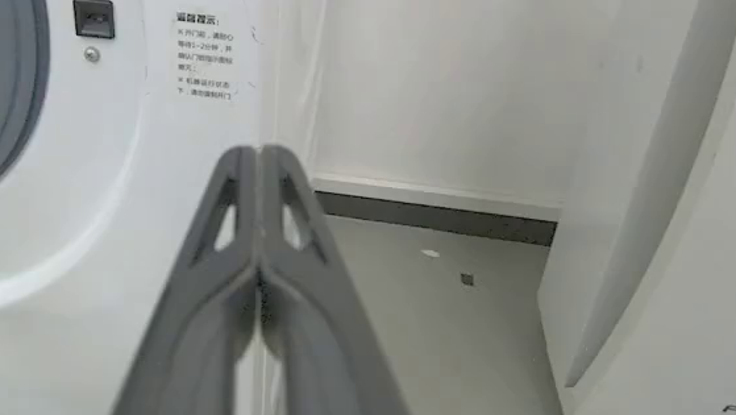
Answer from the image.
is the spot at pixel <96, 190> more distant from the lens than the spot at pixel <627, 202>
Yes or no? No.
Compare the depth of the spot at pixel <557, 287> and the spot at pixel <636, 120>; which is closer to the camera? The spot at pixel <636, 120>.
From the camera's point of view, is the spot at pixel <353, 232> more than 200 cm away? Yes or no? No.
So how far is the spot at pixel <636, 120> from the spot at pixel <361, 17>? 38 cm.
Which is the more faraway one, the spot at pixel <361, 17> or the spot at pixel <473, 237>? The spot at pixel <473, 237>.
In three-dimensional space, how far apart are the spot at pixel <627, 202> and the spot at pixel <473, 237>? 42 cm.
